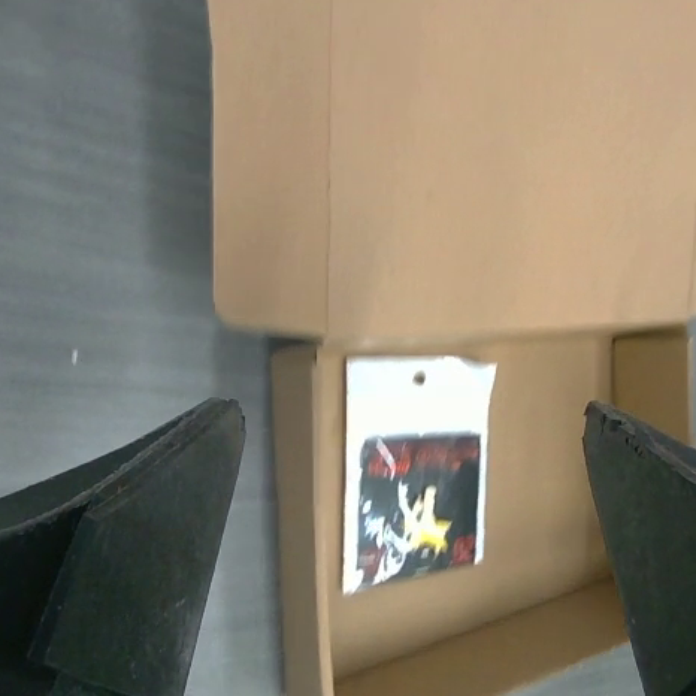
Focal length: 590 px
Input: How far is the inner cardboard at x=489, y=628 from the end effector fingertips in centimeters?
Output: 27.4 centimetres
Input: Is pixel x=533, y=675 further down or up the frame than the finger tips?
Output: down
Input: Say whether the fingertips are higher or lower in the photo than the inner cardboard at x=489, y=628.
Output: higher
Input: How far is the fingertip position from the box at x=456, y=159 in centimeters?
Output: 15.2 centimetres
